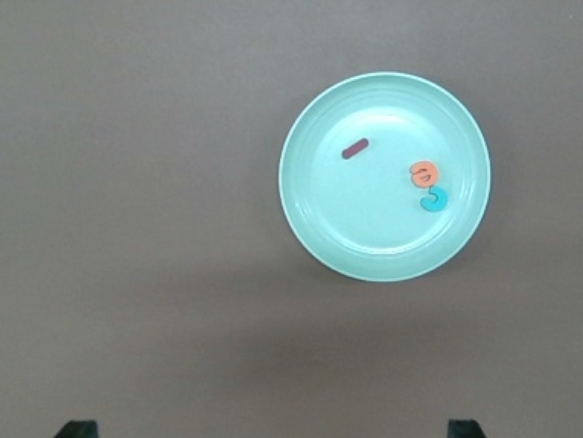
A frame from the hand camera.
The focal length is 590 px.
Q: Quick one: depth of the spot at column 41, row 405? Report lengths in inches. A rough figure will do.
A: About 25 in.
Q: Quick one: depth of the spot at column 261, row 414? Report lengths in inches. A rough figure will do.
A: About 24 in.
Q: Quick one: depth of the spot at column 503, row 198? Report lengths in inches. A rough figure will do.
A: About 22 in.
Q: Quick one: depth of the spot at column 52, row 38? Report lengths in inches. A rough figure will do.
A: About 23 in.
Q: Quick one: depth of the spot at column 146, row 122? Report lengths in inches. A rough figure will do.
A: About 23 in.
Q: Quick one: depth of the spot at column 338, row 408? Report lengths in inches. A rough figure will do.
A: About 24 in.
